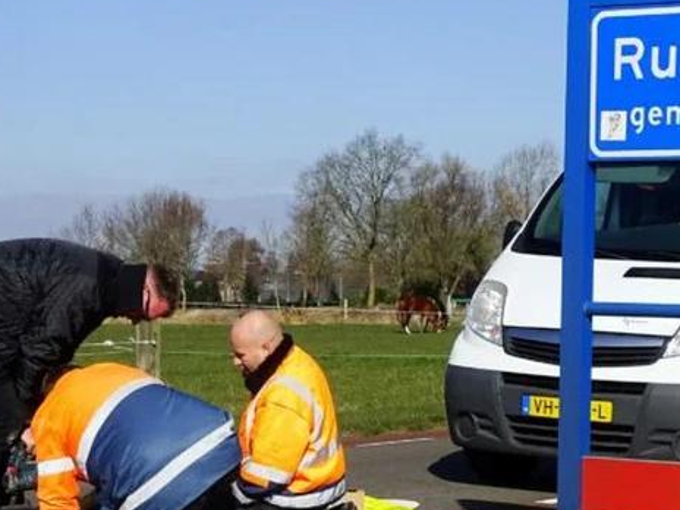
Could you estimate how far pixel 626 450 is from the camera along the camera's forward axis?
35.0 ft

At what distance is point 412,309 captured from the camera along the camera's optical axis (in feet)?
235

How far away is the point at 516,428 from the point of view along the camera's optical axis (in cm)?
1126

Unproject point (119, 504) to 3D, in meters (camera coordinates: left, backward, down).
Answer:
(0.92, -7.39, 1.04)

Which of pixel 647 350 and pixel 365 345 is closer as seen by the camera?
pixel 647 350

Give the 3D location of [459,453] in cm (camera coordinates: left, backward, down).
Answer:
(-101, -1490, 167)

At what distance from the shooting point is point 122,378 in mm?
7547

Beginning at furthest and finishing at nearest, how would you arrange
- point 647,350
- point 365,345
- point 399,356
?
point 365,345
point 399,356
point 647,350

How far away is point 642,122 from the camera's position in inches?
286

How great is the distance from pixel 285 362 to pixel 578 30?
204cm

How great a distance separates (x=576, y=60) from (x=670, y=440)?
3.72 m

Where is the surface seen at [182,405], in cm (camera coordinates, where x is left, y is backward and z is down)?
(66, -739, 63)

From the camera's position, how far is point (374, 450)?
1554 cm

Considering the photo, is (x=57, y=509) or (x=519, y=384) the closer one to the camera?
(x=57, y=509)

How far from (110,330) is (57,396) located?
1902 inches

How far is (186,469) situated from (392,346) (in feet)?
143

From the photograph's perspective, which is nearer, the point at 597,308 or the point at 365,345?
the point at 597,308

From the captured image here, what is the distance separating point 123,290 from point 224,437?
1228 mm

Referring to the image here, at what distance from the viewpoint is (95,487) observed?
7.61m

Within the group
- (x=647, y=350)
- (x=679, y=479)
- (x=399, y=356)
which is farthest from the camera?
(x=399, y=356)

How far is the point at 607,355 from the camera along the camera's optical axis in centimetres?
1088

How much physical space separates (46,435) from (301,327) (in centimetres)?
6574

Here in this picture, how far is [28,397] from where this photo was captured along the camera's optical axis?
823cm
